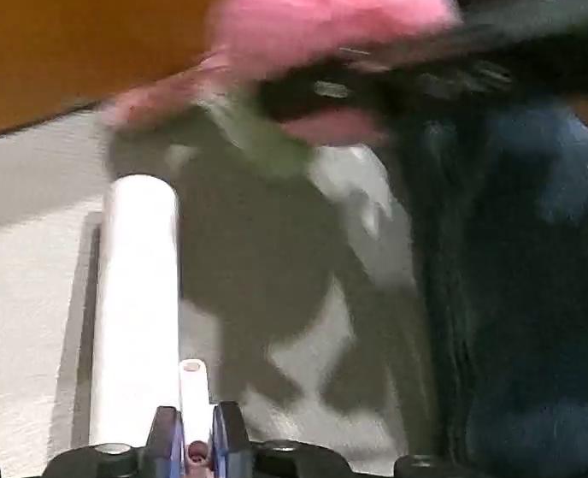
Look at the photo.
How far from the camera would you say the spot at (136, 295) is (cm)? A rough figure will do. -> 18
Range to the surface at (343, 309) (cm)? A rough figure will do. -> 27
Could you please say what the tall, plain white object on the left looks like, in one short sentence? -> It looks like a smooth white cylinder, such as a roll or tube.
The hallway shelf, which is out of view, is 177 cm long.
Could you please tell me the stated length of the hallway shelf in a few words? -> 177 cm long
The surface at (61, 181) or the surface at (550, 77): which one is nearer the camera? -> surface at (550, 77)
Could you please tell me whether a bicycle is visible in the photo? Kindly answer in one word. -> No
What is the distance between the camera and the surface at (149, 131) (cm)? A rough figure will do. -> 27
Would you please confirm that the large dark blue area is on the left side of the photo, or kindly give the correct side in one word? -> Right
